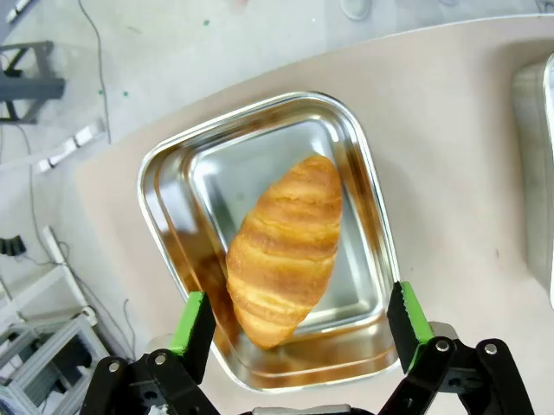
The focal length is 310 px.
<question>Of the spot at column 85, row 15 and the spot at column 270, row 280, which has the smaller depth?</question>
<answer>The spot at column 270, row 280</answer>
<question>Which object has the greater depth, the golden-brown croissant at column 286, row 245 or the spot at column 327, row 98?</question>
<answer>The golden-brown croissant at column 286, row 245</answer>
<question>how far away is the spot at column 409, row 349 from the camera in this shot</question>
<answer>~0.099 m</answer>
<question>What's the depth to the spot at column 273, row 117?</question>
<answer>~0.175 m</answer>
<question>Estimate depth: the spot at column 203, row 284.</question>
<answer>~0.199 m</answer>
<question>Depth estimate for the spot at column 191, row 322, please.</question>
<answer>~0.116 m</answer>
